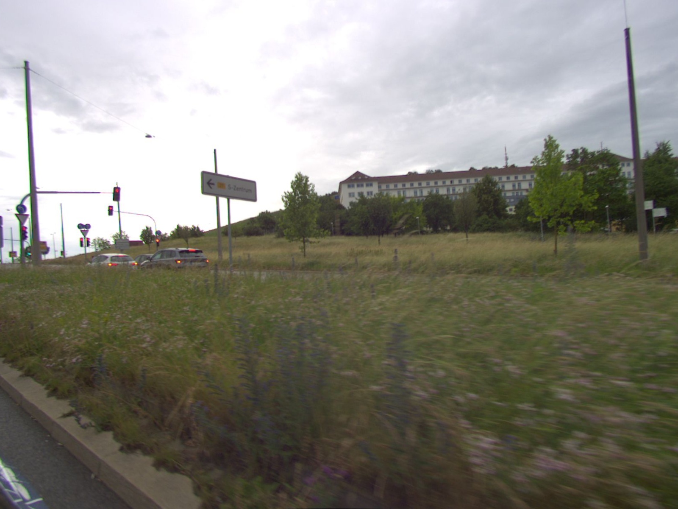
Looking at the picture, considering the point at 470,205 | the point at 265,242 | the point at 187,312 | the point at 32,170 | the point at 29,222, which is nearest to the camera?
the point at 187,312

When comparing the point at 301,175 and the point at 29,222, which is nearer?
the point at 29,222

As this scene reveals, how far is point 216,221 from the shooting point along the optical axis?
39.5 meters

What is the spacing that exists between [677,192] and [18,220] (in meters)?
64.1

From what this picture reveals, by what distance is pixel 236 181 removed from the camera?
11751 mm

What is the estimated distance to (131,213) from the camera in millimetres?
46772

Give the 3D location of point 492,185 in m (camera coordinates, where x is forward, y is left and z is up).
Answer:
(80.15, -28.88, 12.68)

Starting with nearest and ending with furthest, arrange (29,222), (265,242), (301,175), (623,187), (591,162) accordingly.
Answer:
(29,222), (301,175), (623,187), (591,162), (265,242)

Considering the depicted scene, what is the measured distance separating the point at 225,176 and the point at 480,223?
71013 millimetres

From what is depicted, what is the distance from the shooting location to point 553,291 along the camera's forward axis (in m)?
5.75

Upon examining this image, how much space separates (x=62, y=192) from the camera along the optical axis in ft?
92.2

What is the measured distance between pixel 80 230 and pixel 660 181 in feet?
212

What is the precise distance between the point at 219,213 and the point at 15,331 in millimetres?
34000

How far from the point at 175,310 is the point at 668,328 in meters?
6.83

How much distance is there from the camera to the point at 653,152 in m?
55.7

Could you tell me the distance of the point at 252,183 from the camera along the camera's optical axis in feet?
40.1

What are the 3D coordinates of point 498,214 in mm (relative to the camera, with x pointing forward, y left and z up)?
(79819, -29955, 7260)

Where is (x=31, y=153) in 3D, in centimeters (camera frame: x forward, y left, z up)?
(2368, 1738, 551)

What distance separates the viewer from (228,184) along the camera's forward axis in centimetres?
1151

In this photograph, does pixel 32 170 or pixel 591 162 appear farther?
pixel 591 162

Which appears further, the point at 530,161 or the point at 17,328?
the point at 530,161

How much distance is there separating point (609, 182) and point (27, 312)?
61825mm

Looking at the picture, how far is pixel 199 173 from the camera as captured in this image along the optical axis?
422 inches
